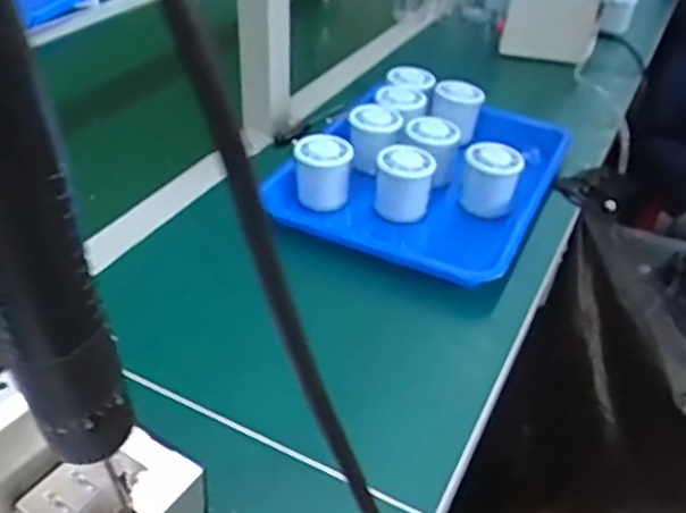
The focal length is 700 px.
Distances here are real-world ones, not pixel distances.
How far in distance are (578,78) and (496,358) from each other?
2.085 feet

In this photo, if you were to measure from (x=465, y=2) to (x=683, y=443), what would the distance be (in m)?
0.873

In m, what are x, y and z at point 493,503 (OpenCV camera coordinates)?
(0.183, 0.301, 0.854)

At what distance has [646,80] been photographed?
1.263 m

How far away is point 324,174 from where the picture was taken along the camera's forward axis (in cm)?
67.3

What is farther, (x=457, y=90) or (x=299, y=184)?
(x=457, y=90)

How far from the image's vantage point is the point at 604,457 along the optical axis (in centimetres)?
77.5

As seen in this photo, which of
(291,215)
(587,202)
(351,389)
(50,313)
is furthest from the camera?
(587,202)

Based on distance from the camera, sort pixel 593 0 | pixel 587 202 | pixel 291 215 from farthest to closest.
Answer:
pixel 593 0 > pixel 587 202 > pixel 291 215

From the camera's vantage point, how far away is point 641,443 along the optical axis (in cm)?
74.6

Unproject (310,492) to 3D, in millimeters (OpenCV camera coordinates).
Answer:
(-22, 160, 476)

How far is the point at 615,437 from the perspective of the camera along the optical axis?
756 mm

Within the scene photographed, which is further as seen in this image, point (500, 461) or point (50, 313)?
point (500, 461)

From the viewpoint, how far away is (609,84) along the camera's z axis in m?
1.072

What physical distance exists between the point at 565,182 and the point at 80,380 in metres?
0.655

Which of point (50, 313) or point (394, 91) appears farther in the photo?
point (394, 91)

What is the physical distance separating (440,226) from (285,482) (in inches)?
12.87

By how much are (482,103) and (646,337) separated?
32.4 cm

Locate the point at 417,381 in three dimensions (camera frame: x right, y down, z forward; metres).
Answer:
(0.059, 0.100, 0.557)

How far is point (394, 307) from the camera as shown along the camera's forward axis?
60.6 cm

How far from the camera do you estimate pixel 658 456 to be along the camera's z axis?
29.36 inches

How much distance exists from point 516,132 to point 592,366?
12.33 inches

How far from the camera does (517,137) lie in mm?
918
